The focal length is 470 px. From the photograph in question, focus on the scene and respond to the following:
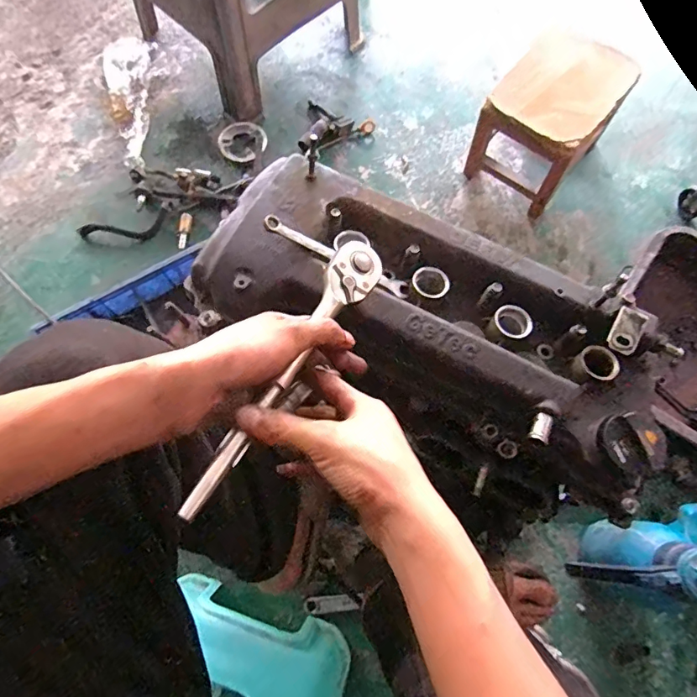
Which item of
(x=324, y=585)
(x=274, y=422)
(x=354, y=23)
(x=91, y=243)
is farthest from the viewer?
(x=354, y=23)

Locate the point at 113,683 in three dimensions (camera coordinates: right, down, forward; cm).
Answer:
(-19.1, 27.3, 38.3)

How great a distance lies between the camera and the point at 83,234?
1.156m

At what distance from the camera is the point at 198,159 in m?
1.217

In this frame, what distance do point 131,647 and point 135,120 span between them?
1278 millimetres

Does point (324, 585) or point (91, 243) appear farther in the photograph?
point (91, 243)

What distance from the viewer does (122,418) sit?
26.8 centimetres

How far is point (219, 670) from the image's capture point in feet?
2.013

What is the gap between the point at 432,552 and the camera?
0.243 m

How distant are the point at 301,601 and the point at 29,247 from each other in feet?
3.419

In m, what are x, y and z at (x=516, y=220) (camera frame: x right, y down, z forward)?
(0.425, -0.325, 1.192)

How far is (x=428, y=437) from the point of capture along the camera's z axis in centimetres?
49.6

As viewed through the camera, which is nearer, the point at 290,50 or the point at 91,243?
the point at 91,243

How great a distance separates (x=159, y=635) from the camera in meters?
0.412

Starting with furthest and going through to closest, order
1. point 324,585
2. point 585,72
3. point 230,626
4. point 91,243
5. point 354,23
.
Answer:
point 354,23
point 91,243
point 585,72
point 324,585
point 230,626

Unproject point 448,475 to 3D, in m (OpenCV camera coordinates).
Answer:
(0.109, 0.138, 0.509)

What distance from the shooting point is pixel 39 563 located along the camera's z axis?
1.262ft

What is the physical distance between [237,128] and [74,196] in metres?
0.451

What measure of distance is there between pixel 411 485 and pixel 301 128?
1.225 metres

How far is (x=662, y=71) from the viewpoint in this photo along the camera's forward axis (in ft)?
4.570

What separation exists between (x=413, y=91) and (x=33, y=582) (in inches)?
54.31

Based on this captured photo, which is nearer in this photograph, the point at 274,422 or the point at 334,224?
the point at 274,422

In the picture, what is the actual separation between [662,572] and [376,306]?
0.628 metres
